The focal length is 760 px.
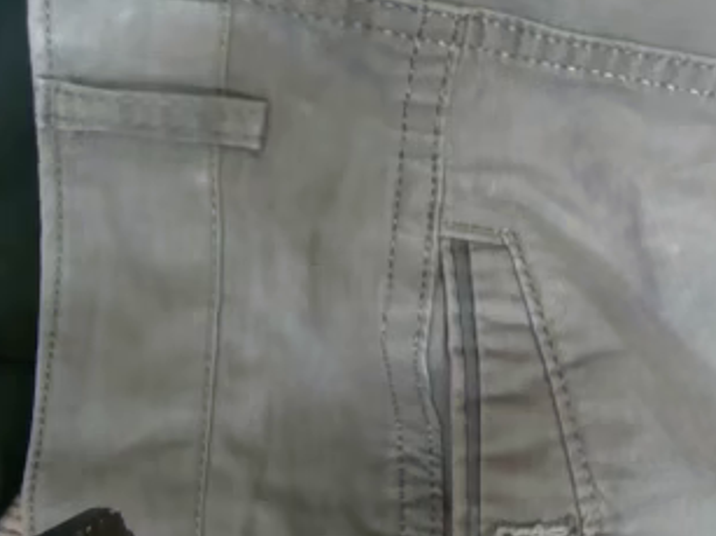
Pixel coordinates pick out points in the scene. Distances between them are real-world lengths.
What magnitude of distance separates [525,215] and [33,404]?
5.08 inches

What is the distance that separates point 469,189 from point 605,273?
4.4 cm

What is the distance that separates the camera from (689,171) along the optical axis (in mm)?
198

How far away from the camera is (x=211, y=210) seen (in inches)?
7.83

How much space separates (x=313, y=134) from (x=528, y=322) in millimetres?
74

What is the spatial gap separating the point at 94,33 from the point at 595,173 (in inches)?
4.97

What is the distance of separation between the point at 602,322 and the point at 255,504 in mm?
104

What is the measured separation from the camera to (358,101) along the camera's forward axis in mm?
197

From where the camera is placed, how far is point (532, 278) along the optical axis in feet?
0.652

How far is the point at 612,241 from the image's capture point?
0.655 ft

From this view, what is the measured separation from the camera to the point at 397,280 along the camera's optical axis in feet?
0.645

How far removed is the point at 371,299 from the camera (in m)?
0.197

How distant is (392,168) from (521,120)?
0.036 metres

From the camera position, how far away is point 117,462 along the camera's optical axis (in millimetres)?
198

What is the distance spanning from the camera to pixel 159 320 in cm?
19.9

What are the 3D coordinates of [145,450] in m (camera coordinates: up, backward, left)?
(-0.046, -0.199, 0.051)

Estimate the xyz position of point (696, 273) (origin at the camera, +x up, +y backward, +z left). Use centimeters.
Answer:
(-0.1, -20.0, -9.5)

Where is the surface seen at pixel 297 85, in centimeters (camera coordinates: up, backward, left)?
(4.6, -19.6, 1.4)
